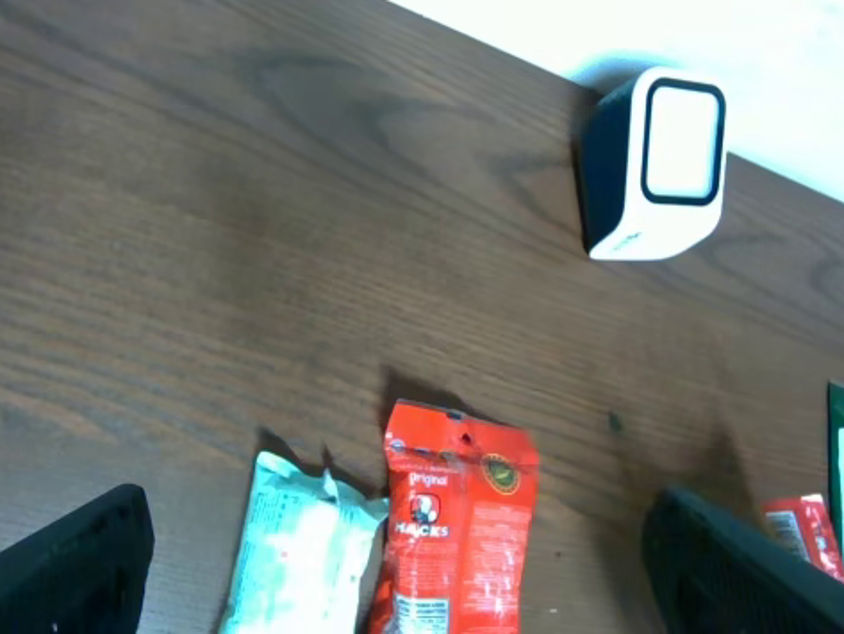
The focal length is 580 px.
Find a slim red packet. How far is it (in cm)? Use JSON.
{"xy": [800, 524], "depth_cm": 42.5}
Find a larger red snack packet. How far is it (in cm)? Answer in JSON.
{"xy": [463, 458], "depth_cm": 35.4}
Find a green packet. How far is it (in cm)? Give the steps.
Location: (311, 517)
Endpoints: (242, 542), (364, 568)
Size in pixels = √((364 - 242)² + (568 - 542)²) = 125 px
Actual size ≈ 6.8 cm
Distance from the camera = focal length · actual size / size in pixels = 580 · 6.8 / 125 = 31.6 cm
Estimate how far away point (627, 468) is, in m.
0.427
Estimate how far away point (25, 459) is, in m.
0.305
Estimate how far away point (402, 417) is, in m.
0.347
